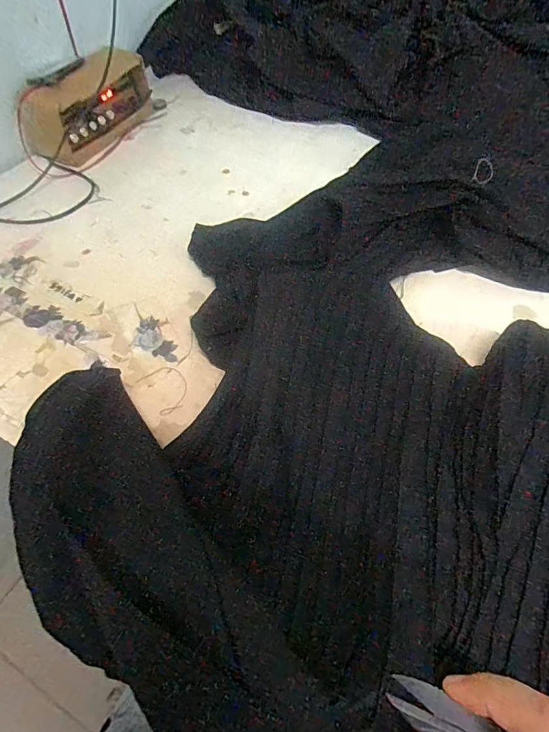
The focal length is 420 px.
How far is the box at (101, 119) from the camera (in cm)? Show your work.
Edge pixels: (24, 141), (146, 75)
True size: about 19.4 cm
Size in pixels = sqrt((146 - 24)^2 + (141 - 75)^2) = 139 px
Distance = focal length * true size / size in pixels = 420 * 19.4 / 139 = 58.6 cm
